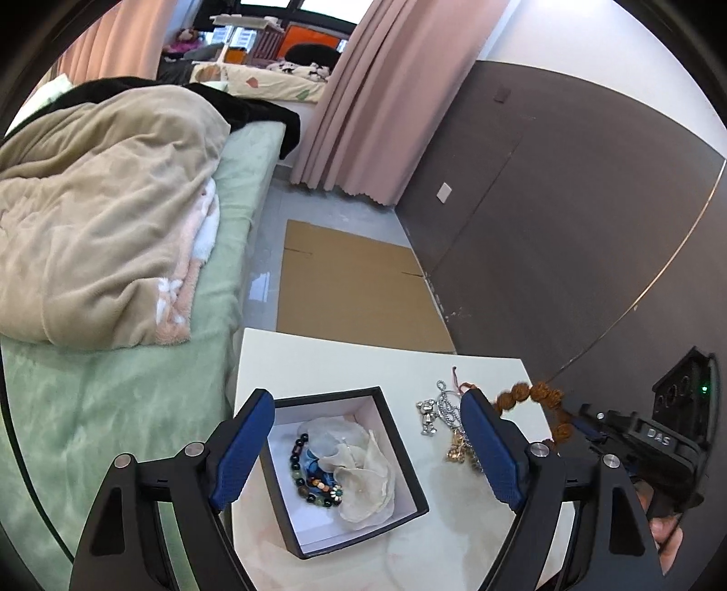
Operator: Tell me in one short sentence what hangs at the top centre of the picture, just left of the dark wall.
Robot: It is a pink curtain.
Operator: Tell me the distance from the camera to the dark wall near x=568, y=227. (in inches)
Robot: 25.8
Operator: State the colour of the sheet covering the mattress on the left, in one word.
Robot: Green
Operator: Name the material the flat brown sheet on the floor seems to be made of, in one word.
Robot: Cardboard
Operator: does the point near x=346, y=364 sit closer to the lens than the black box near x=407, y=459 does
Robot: No.
